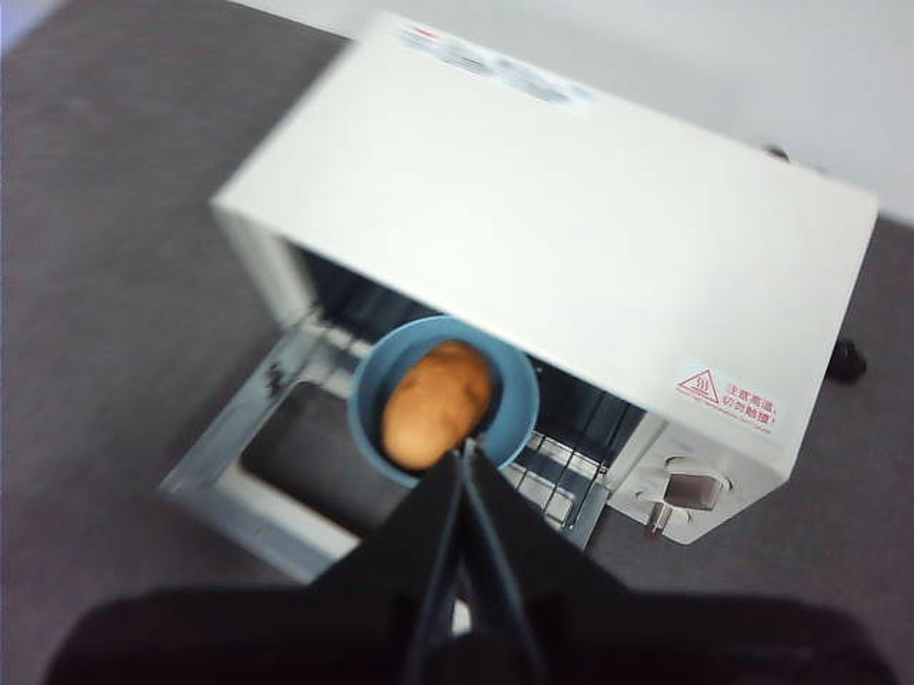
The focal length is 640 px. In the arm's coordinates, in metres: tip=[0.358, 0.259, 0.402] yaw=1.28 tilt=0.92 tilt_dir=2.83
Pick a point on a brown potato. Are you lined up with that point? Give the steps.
Brown potato: pixel (439, 400)
Where the gripper would land if it went straight down: (441, 657)
Offset right in the image: about -0.008 m
Offset up in the image: about 0.134 m
Image right, in the arm's axes = (cos(yaw), sin(yaw)) = (cos(1.28), sin(1.28)) = (0.287, 0.958)
Image up, in the arm's axes = (-sin(yaw), cos(yaw)) = (-0.958, 0.287)
Move = offset right * image right + offset up * image up = -0.008 * (0.287, 0.958) + 0.134 * (-0.958, 0.287) = (-0.131, 0.031) m
Goal = tip + move = (0.358, 0.259) + (-0.131, 0.031) = (0.227, 0.290) m
Distance to move = sqrt((-0.131)^2 + 0.031^2) = 0.135 m
Lined up (within 0.02 m)? 0.135 >= 0.02, so no
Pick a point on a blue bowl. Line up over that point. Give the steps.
Blue bowl: pixel (506, 427)
Where the gripper would land if it went straight down: (441, 657)
Offset right in the image: about 0.039 m
Offset up in the image: about 0.134 m
Image right, in the arm's axes = (cos(yaw), sin(yaw)) = (cos(1.28), sin(1.28)) = (0.287, 0.958)
Image up, in the arm's axes = (-sin(yaw), cos(yaw)) = (-0.958, 0.287)
Move = offset right * image right + offset up * image up = 0.039 * (0.287, 0.958) + 0.134 * (-0.958, 0.287) = (-0.117, 0.076) m
Goal = tip + move = (0.358, 0.259) + (-0.117, 0.076) = (0.241, 0.335) m
Distance to move = sqrt((-0.117)^2 + 0.076^2) = 0.140 m
Lined up before the move (within 0.02 m)? 0.140 >= 0.02, so no
